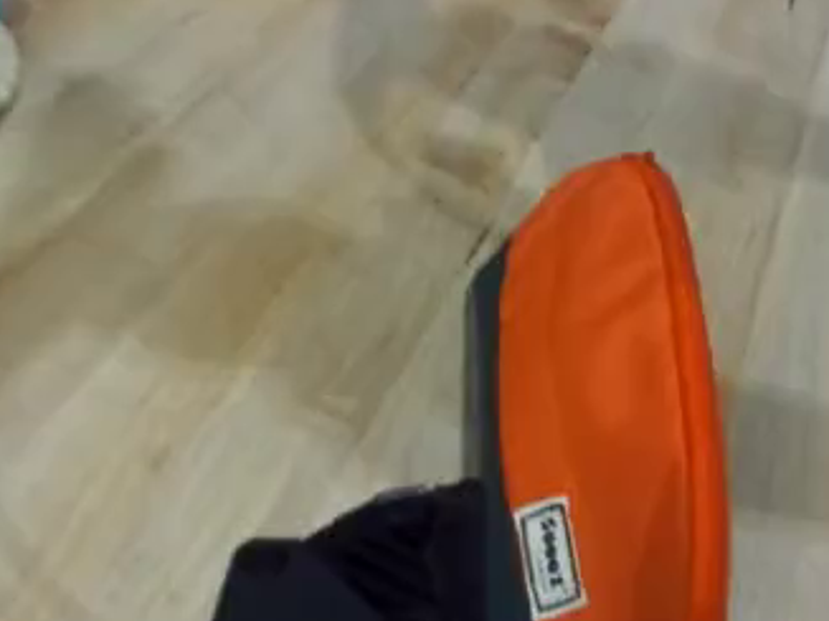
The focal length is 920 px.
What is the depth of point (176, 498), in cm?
30.6
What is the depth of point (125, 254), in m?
0.348
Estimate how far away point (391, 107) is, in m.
0.446
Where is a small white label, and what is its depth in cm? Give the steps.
Position in the image: (551, 558)
Edge pixels: (540, 501), (560, 614)
Size in pixels = sqrt((560 - 540)**2 + (614 - 501)**2) = 115 px
Real size ~ 3.6 cm
Depth = focal length * real size / size in pixels = 920 * 3.6 / 115 = 28.8 cm
